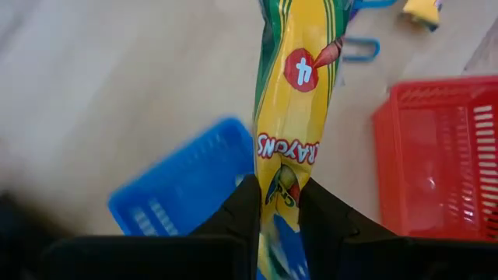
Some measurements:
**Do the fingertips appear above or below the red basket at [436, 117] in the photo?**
Below.

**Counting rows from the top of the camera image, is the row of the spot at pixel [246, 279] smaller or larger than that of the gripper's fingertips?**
Larger.

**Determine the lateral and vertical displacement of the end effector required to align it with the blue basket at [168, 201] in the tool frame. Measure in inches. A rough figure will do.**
3 in left, then 3 in down.

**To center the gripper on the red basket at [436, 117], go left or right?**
Right.

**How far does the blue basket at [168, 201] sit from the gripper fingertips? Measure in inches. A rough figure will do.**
6 in.

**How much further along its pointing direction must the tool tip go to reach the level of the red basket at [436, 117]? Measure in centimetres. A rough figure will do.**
12 cm.

